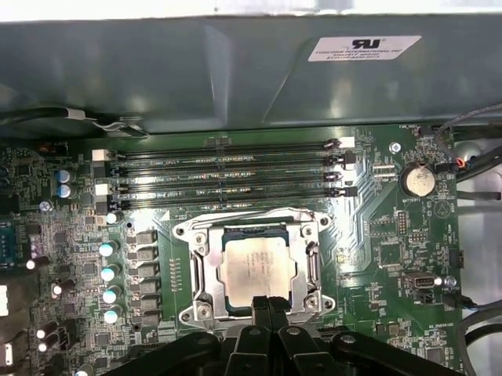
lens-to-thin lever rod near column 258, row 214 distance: 201 mm
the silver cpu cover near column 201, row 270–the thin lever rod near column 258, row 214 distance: 50 mm
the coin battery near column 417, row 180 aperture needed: 24 mm
